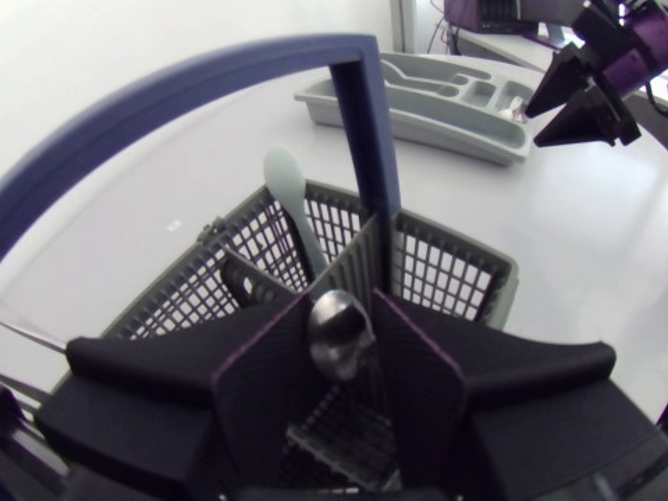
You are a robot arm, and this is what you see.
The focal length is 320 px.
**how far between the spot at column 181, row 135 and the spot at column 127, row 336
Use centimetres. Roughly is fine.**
55

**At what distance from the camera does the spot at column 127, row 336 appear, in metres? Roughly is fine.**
0.14

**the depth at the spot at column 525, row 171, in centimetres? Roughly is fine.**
34

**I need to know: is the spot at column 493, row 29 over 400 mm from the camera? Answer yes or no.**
yes

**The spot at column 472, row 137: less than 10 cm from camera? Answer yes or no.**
no

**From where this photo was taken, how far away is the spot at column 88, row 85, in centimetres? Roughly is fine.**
37

